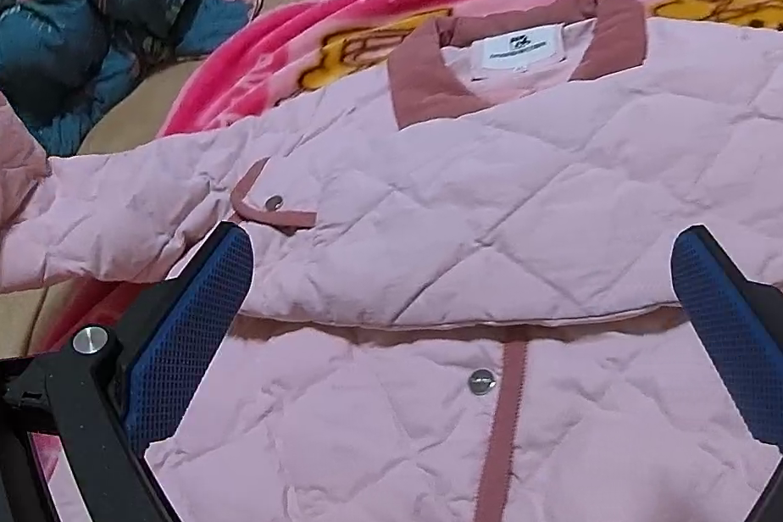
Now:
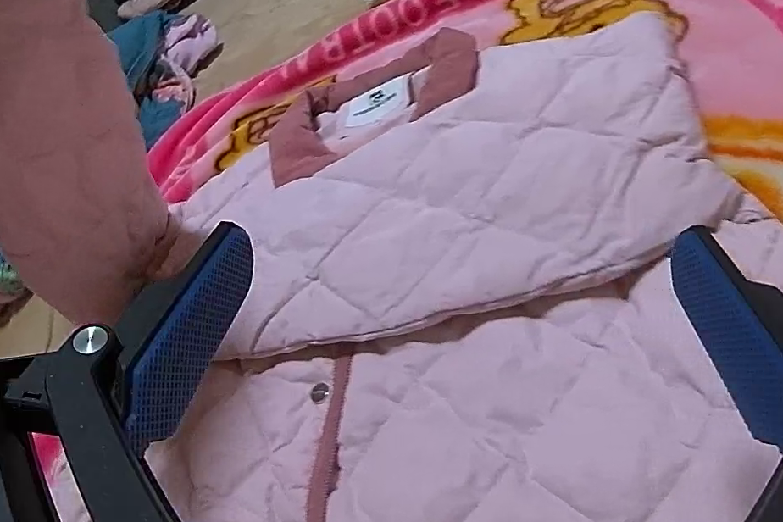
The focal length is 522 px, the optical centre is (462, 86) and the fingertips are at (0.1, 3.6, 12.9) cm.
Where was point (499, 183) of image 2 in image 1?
[714, 167]
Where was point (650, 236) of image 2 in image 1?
out of view
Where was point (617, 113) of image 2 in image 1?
out of view
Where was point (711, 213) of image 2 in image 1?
out of view
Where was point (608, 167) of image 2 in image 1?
out of view
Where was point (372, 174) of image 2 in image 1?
[555, 130]
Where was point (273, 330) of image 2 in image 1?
[430, 301]
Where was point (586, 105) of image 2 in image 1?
out of view
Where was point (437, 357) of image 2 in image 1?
[641, 351]
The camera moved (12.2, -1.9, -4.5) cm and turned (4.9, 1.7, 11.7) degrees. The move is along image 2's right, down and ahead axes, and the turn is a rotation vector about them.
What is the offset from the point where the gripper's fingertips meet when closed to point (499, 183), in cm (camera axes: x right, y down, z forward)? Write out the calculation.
Match in image 1: (714, 167)
Lens distortion: too large to triangulate
Depth ≈ 31.3 cm
Right of the camera = (x − centre x) × depth / focal length = (499 − 462) × 31.3 / 522 = 2.2 cm
Down from the camera = (y − centre y) × depth / focal length = (183 − 86) × 31.3 / 522 = 5.8 cm
From the fingertips = (right, down, depth) − fingertips = (2.2, 5.8, 31.3) − (0.1, 3.6, 12.9) = (2.1, 2.2, 18.4) cm
If I closed now, would that point be between the fingertips? no
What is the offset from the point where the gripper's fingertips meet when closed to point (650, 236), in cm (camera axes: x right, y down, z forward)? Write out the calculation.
Match in image 1: out of view, so can't triangulate
Depth ≈ 24.4 cm
Right of the camera ≈ 9.5 cm
Down from the camera ≈ 7.6 cm
From the fingertips = (right, down, depth) − fingertips = (9.5, 7.6, 24.4) − (0.1, 3.6, 12.9) = (9.4, 4.0, 11.5) cm
If I closed now, would that point be between the fingertips? no
